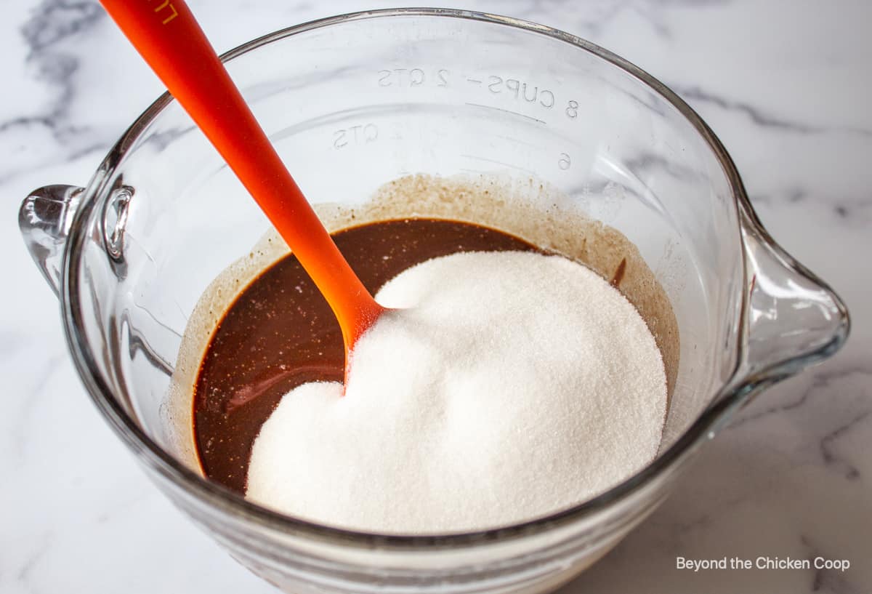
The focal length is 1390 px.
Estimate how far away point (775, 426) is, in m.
0.54
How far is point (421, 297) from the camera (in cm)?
53.2
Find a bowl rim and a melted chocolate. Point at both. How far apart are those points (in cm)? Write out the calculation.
Bowl rim: at (353, 536), depth: about 38.3 cm
Melted chocolate: at (301, 334), depth: about 53.6 cm
Difference across the image: about 5.9 cm
Depth difference = 53.6 - 38.3 = 15.3 cm
Straight-line distance = sqrt(difference across the image^2 + depth difference^2) = sqrt(5.9^2 + 15.3^2) = 16.4 cm
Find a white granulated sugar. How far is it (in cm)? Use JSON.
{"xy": [470, 402], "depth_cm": 47.5}
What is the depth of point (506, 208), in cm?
58.9
